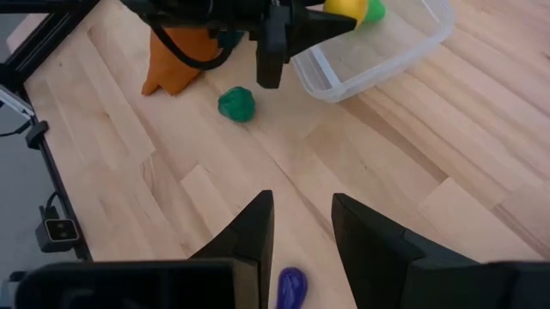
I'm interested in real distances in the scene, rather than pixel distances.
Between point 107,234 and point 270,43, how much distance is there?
0.417 m

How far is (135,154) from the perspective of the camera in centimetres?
47.9

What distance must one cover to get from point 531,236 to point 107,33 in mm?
766

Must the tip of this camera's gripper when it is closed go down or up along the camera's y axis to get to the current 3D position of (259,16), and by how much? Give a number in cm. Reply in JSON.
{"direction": "up", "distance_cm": 15.5}

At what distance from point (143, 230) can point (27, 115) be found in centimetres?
42.9

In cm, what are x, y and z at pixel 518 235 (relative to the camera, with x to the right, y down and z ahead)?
(24.5, 7.8, 27.8)

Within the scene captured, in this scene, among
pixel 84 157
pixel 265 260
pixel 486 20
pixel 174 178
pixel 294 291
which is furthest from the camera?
pixel 84 157

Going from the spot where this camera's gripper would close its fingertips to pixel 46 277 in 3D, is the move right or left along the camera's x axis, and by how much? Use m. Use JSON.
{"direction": "left", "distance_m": 0.040}

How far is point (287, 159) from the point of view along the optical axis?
0.382 meters

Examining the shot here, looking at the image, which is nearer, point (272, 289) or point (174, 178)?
point (272, 289)

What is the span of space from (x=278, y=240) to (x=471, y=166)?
0.240m

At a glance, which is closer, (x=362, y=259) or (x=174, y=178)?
(x=362, y=259)

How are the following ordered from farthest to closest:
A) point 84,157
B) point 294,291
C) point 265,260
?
point 84,157 > point 294,291 > point 265,260

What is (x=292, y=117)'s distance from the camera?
39.5 centimetres

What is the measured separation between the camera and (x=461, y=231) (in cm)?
29.5

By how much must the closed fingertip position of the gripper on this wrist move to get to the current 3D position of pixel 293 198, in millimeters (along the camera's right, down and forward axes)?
(15, 35, 257)

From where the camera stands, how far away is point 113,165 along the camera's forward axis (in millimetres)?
490

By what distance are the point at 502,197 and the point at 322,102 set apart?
0.230 meters

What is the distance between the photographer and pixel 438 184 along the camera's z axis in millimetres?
313

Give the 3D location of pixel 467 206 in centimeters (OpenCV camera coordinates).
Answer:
(20.9, 5.2, 29.9)

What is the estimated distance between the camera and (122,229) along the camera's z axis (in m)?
0.449

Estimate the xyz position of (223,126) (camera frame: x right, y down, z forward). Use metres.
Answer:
(-0.077, -0.048, 0.430)

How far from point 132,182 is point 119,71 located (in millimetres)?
237

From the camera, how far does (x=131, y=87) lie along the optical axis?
0.522 m

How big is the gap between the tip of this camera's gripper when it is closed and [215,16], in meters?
0.226

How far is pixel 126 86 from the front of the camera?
20.81 inches
